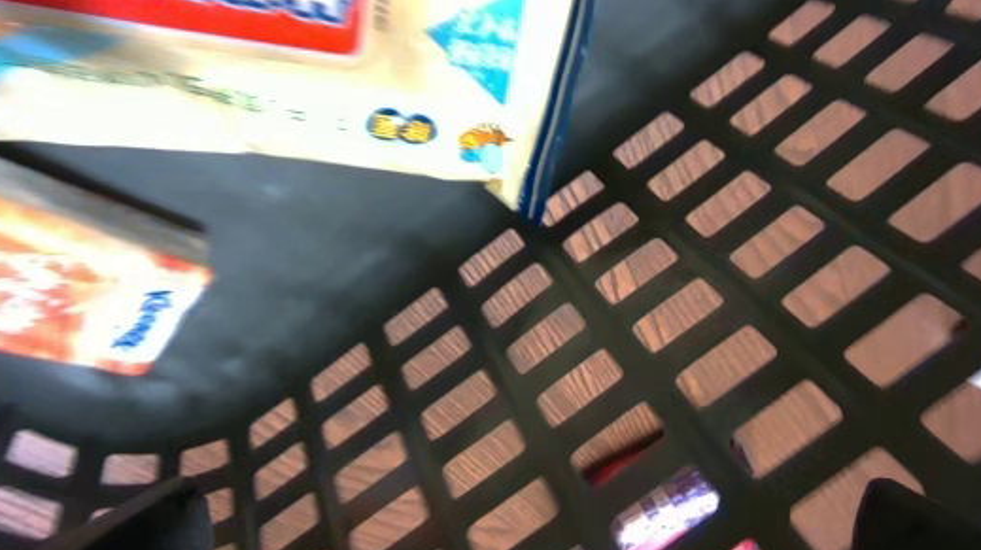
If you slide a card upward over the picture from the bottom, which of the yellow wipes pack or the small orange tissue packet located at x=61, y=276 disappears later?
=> The yellow wipes pack
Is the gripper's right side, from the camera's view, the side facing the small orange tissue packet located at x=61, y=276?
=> No
